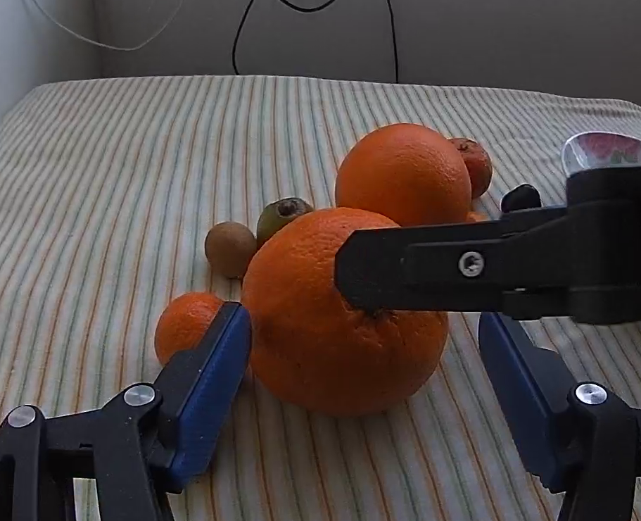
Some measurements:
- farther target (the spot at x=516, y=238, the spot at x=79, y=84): The spot at x=79, y=84
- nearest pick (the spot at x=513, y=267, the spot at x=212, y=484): The spot at x=513, y=267
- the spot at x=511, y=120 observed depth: 0.337m
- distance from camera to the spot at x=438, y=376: 0.168m
